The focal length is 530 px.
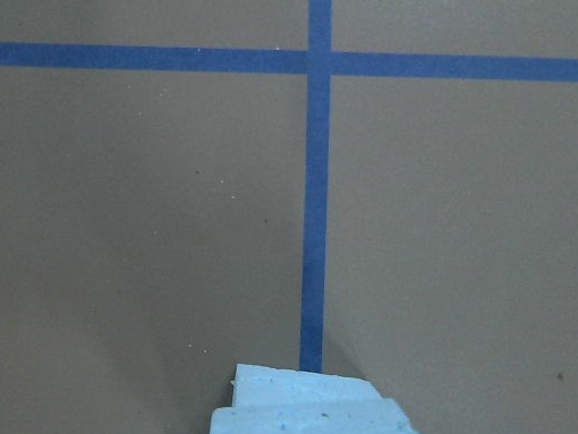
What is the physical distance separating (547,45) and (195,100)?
157 mm

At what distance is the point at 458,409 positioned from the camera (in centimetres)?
23.8

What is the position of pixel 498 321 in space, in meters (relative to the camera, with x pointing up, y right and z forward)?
(-0.047, 0.094, 0.239)

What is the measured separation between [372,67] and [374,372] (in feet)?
0.442

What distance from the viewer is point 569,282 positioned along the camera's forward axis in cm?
24.1

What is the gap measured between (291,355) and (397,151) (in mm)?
102

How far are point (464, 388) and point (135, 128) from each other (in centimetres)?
18.6

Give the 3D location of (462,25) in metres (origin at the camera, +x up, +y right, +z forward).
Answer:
(0.083, 0.076, 0.236)

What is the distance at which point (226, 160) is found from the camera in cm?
23.0

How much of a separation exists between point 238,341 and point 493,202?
12.9cm

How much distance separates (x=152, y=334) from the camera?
0.228m

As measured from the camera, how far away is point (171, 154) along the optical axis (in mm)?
228

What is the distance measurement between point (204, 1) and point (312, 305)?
0.459 feet

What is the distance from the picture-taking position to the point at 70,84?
0.225 meters

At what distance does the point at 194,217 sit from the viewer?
22.9 cm

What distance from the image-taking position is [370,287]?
23.5 cm

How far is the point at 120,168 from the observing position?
0.227 metres

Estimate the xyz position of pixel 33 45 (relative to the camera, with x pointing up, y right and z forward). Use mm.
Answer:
(73, -109, 224)
